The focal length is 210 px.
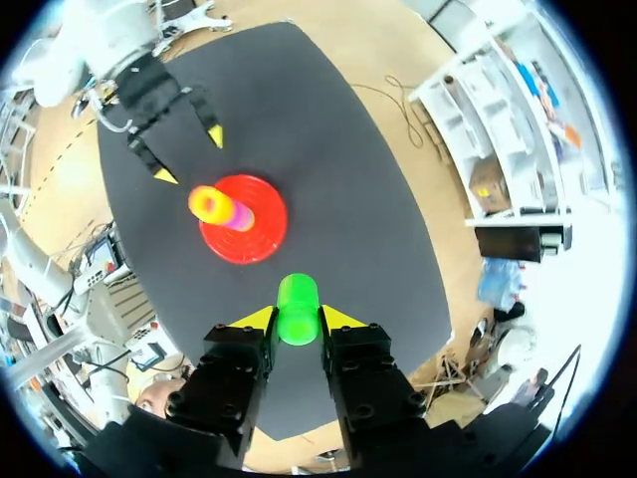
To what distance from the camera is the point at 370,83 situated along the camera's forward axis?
1174mm

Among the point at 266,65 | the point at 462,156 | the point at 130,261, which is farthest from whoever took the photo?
the point at 462,156

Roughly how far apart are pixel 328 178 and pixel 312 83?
0.828 ft

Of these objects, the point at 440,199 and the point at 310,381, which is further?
the point at 440,199

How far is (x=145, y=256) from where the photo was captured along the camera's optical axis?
1.226 feet

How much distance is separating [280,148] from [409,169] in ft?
3.672

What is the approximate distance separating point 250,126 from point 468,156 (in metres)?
1.492

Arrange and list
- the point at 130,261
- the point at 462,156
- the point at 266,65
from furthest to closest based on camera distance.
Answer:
1. the point at 462,156
2. the point at 266,65
3. the point at 130,261

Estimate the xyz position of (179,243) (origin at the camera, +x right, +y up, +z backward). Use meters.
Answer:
(-0.266, -0.023, -0.388)

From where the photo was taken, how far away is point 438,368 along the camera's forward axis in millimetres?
1332

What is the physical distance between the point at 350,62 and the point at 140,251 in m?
1.674

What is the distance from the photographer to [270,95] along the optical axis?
1.331 ft

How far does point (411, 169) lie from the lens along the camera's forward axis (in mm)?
1226

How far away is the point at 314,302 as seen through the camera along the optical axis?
11.5cm

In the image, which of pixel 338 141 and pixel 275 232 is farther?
pixel 338 141

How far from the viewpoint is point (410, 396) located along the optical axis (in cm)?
4.7

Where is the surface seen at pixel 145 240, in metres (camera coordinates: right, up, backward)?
(-0.359, -0.018, -0.373)

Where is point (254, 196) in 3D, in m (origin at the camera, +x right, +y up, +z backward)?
(-0.098, 0.068, -0.389)

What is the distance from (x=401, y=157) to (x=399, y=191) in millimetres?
946

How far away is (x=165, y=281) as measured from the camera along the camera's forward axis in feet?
1.257

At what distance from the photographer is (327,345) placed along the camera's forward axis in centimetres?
8.2

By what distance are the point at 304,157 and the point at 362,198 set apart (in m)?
0.153

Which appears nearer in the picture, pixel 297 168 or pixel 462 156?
pixel 297 168
